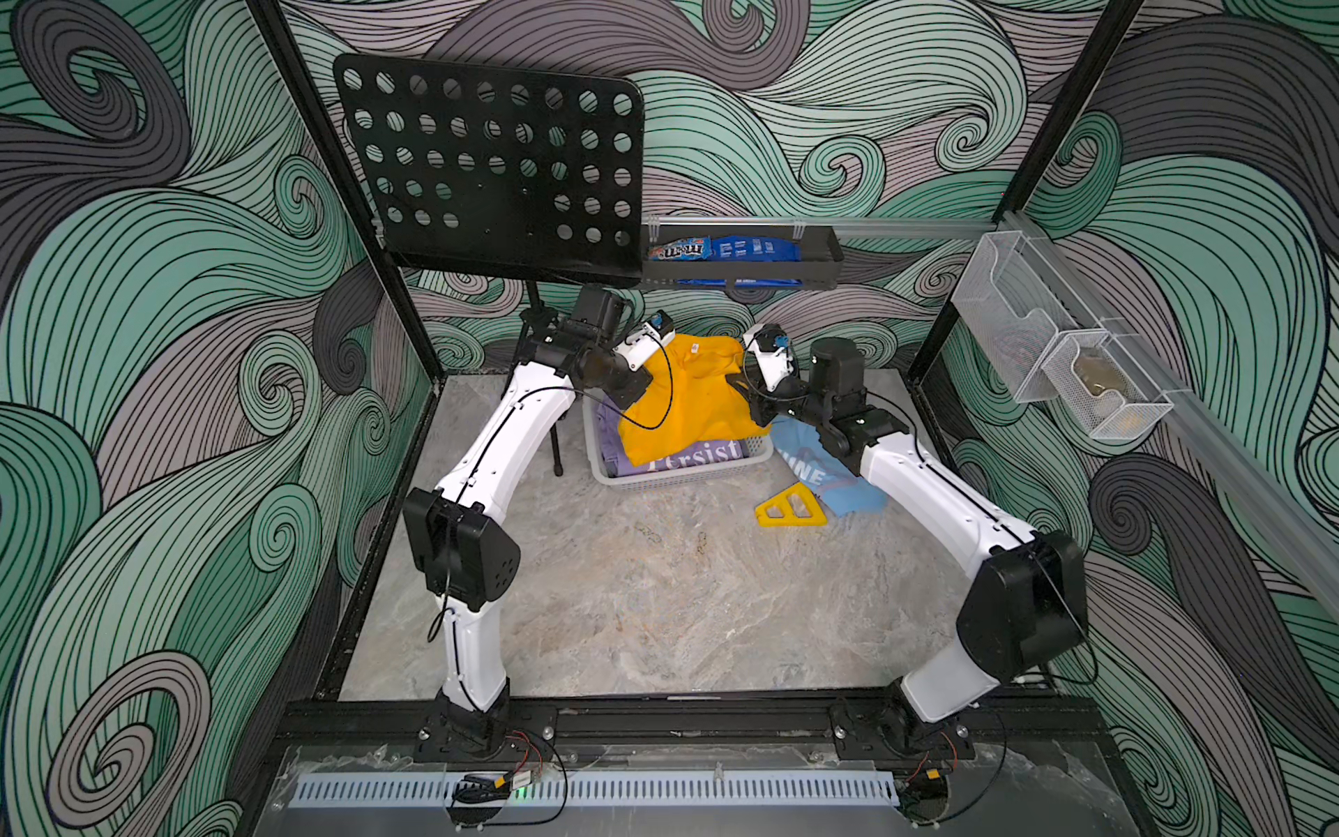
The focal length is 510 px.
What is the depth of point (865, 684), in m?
0.80
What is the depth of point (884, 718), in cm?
68.5
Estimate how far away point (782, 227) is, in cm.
95.6
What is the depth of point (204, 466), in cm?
63.2
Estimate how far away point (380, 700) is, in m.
0.78
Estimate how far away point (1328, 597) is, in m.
0.49
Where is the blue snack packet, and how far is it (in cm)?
(736, 248), 94.4 cm
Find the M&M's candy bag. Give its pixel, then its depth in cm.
(682, 250), 93.2 cm
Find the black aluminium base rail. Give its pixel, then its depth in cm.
(311, 726), 75.5 cm
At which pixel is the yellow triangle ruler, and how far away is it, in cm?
(796, 506), 99.8 cm
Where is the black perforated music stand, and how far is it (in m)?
(534, 176), 0.695 m
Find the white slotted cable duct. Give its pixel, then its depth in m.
(310, 790), 0.702 m
